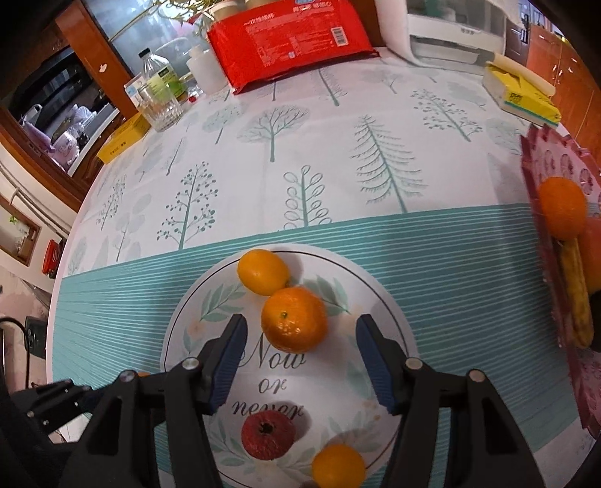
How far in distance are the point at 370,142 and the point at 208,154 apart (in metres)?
0.205

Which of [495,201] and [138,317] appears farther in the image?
[138,317]

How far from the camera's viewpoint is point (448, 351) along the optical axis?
4.68 inches

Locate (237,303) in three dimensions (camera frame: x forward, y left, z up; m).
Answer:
(0.169, 0.049, -0.035)

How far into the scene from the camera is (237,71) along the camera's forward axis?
0.290 m

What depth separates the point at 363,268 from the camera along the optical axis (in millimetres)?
157

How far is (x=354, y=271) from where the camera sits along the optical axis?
0.158 m

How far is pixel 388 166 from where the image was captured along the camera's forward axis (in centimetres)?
18.9

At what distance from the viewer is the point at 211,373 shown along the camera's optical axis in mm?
69

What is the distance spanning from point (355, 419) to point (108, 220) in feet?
1.418

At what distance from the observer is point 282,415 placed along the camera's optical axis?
11.8 cm

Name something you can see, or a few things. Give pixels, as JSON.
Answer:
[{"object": "pink scalloped bowl", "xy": [541, 169]}]

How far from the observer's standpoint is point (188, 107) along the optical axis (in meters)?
0.389

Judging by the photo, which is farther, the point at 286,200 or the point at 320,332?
the point at 286,200

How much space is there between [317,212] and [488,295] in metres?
0.151

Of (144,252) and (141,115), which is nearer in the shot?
(144,252)

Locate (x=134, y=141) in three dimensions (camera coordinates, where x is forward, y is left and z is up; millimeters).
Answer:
(403, 414, 292)

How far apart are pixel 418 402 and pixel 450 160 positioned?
217mm
